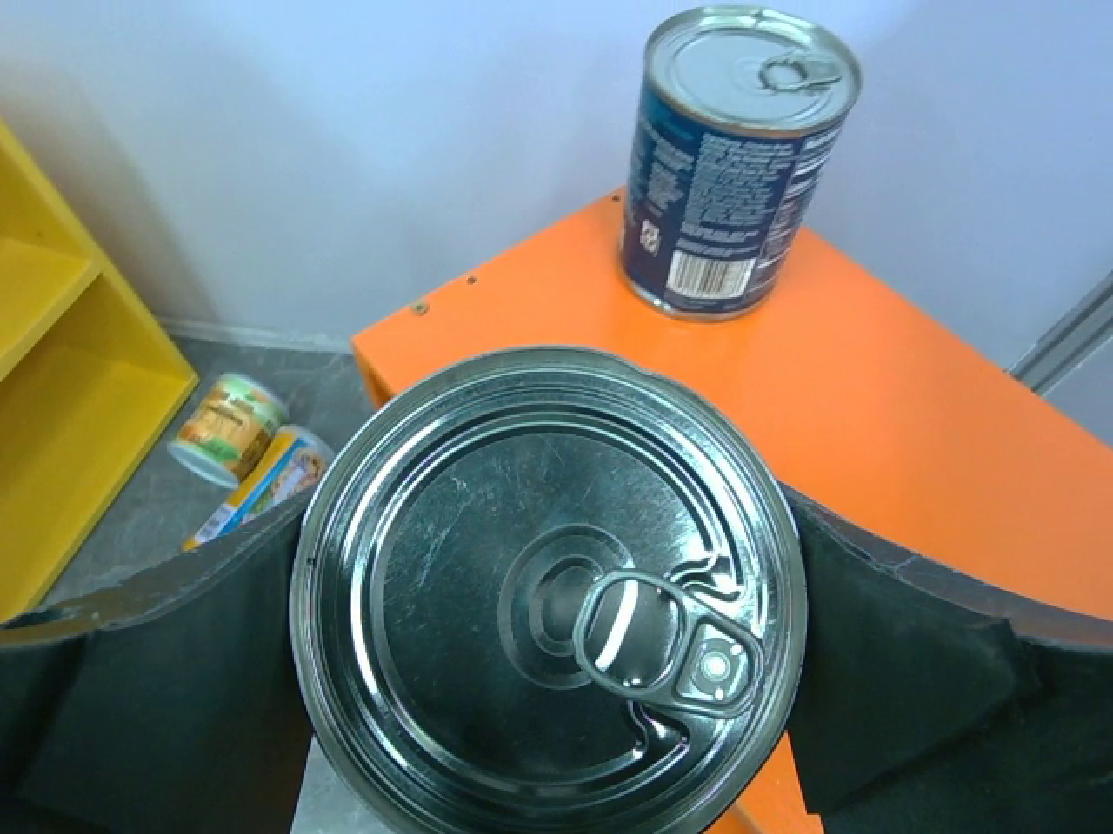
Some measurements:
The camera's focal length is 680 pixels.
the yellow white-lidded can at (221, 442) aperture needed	7.0 cm
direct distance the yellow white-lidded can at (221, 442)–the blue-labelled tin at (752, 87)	53.5 cm
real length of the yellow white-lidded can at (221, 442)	10.3 cm
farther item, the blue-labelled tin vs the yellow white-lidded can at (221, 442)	The yellow white-lidded can
